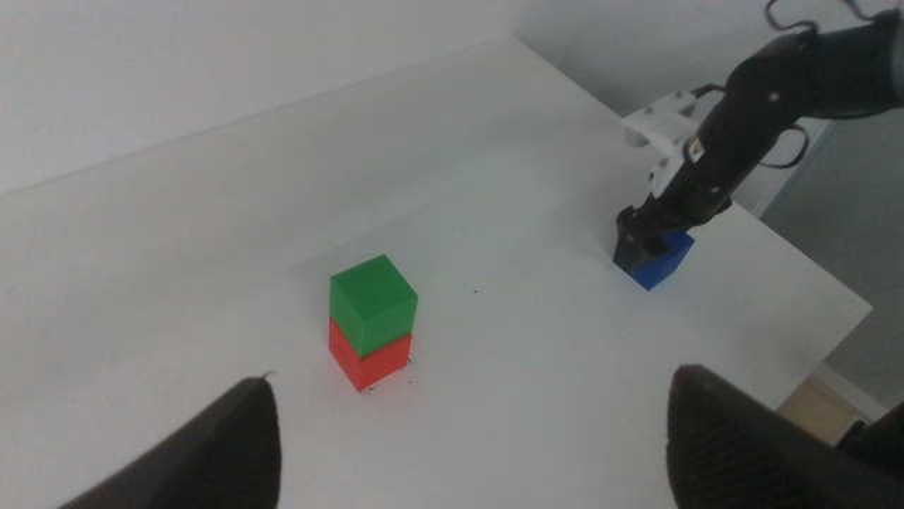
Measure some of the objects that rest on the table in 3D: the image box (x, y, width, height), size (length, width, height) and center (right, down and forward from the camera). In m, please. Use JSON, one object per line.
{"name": "red cube", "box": [329, 318, 83, 74], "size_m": [0.068, 0.038, 0.043], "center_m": [-0.073, 0.089, 0.532]}

